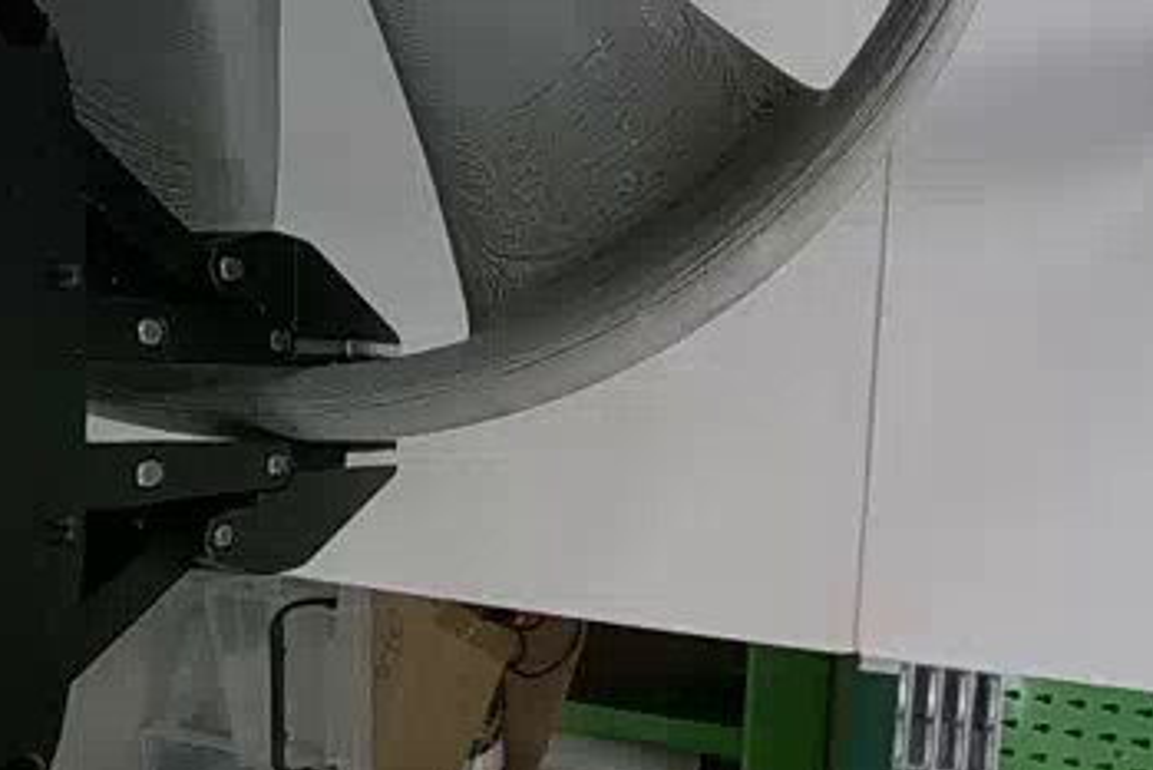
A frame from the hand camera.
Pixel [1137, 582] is 0.0 centimeters above the work surface.
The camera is 35.6 centimeters above the work surface.
